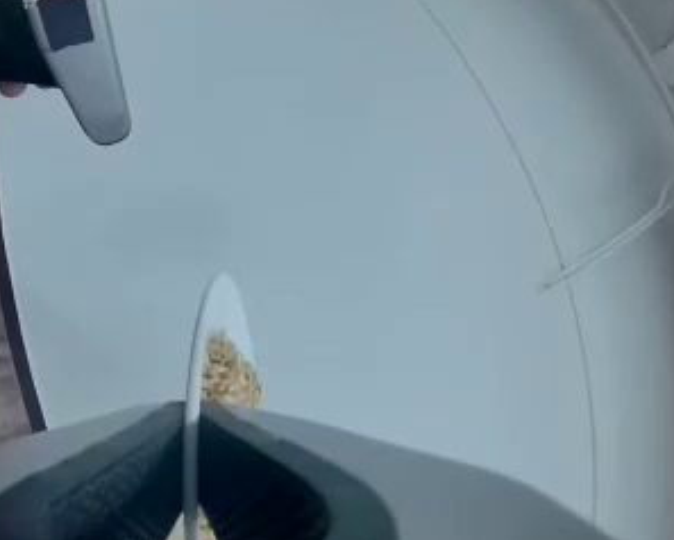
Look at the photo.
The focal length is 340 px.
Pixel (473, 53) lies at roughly 50.9 inches from the camera.
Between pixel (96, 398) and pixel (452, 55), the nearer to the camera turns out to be pixel (96, 398).
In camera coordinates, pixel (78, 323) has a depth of 39.2 inches.
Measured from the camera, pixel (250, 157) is 44.4 inches away.
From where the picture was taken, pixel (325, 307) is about 45.4 inches away.
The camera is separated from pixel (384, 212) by 47.2 inches.
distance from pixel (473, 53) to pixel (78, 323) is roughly 73.3 inches
